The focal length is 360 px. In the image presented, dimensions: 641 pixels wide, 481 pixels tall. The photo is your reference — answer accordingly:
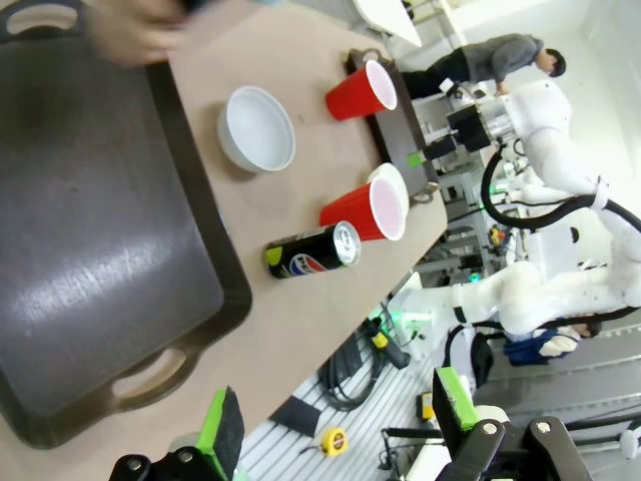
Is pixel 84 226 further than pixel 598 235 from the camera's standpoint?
No

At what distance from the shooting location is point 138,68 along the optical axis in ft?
1.169

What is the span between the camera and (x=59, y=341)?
25.6cm

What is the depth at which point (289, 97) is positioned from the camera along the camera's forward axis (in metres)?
0.604

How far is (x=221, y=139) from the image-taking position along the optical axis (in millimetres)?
426

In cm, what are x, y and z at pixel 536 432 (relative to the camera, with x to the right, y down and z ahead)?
(6.3, 5.2, 7.9)

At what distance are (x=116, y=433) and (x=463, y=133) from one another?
0.650 metres

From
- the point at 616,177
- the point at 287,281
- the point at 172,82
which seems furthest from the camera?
the point at 616,177

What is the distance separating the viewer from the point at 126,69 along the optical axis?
34.4 centimetres

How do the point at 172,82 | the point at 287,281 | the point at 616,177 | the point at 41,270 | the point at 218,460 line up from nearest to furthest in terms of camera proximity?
the point at 218,460 → the point at 41,270 → the point at 172,82 → the point at 287,281 → the point at 616,177

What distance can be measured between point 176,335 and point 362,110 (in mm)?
518

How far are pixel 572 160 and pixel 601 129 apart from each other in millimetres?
4203

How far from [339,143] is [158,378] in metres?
0.544

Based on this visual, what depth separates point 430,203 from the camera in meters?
1.126

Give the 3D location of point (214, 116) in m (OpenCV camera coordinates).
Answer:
(-0.133, -0.179, 0.461)

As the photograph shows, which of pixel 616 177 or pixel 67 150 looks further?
pixel 616 177

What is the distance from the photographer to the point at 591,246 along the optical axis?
11.404 ft

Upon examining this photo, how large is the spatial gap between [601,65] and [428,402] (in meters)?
4.381

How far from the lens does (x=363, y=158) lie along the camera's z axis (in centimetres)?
77.3

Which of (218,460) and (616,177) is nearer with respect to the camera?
(218,460)

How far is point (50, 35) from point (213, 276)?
33.8cm

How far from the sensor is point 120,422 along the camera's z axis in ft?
0.925

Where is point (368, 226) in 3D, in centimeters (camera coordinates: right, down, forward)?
(8.2, -3.2, 53.5)
